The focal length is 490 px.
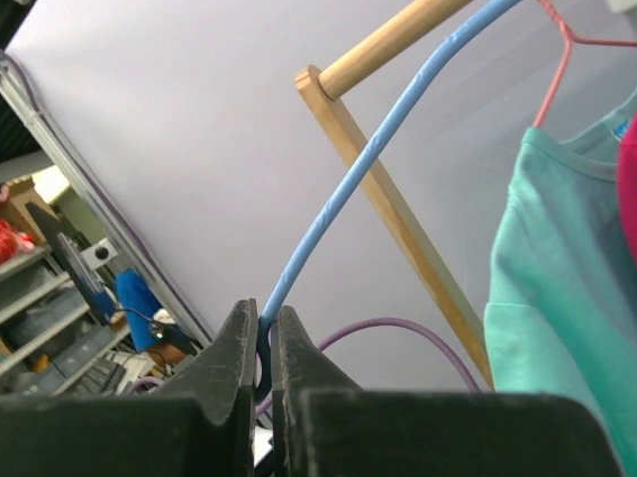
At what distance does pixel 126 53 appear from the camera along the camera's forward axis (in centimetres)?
67.2

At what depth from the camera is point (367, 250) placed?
67.6 cm

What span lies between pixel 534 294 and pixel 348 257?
420mm

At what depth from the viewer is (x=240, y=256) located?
754 millimetres

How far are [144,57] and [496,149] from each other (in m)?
0.478

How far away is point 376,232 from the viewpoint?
661 mm

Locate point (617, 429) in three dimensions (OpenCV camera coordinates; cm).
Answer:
(17.1, 11.0, 29.1)

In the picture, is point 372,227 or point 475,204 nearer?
point 475,204

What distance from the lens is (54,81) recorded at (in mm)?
730

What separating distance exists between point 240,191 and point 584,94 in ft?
1.417

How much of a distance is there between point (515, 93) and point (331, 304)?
1.212ft

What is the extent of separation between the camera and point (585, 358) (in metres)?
0.280

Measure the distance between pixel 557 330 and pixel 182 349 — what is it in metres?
0.694

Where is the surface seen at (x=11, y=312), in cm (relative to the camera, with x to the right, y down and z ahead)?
(-207.0, 49.9, 307.6)

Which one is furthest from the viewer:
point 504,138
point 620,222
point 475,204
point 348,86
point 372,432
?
point 475,204

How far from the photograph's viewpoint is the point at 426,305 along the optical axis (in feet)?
2.235

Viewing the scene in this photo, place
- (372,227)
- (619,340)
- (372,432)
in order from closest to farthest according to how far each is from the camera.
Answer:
(372,432), (619,340), (372,227)

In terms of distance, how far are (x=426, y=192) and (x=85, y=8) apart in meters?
0.531

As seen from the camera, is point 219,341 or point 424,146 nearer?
point 219,341

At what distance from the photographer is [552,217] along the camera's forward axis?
1.017 feet

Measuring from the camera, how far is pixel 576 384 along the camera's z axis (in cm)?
26.6

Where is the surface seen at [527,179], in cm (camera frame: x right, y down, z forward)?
(13.0, -3.7, 31.9)
